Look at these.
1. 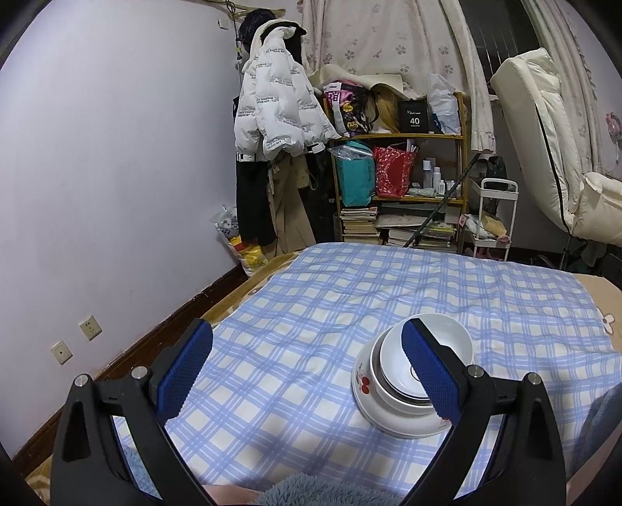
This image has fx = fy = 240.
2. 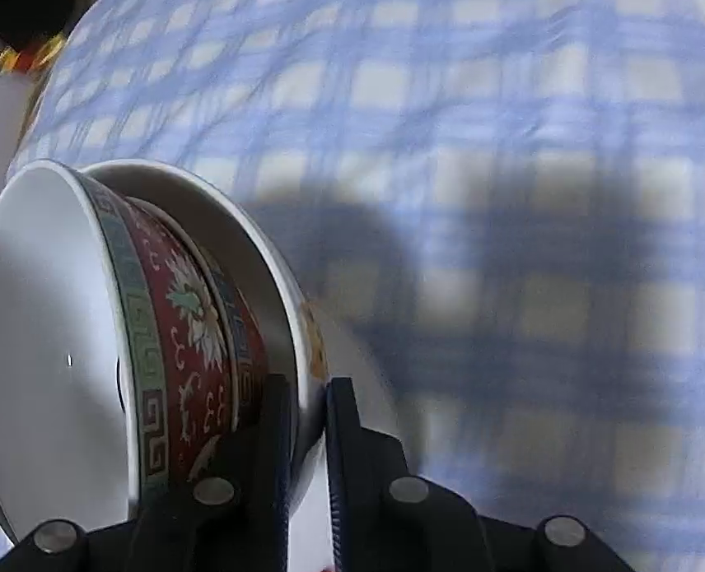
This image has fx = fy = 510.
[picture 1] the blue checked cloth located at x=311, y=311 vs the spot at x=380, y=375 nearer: the spot at x=380, y=375
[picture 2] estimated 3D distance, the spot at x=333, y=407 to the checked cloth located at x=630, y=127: 190 mm
